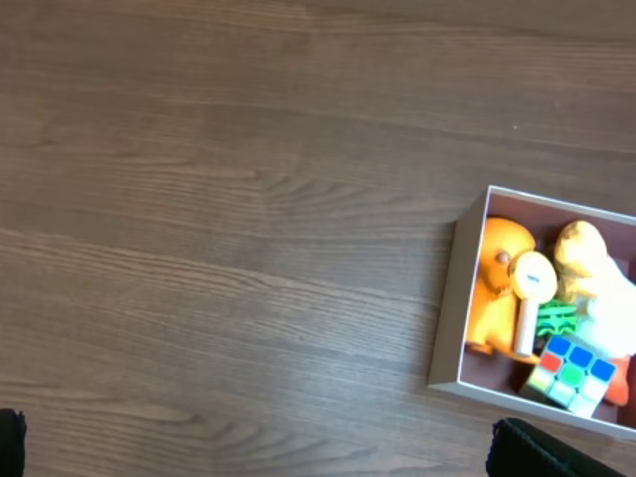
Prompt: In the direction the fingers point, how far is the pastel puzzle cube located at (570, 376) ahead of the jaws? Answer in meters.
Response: About 0.270 m.

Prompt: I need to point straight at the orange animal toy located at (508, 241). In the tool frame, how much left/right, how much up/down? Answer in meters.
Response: It's 0.244 m right and 0.112 m down in the gripper's frame.

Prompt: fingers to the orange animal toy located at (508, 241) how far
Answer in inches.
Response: Around 17.6 in, I'd say.

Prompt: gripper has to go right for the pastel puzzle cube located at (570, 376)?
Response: Yep.

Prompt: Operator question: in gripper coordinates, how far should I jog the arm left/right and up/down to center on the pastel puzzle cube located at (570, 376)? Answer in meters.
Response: It's 0.280 m right and 0.206 m down.

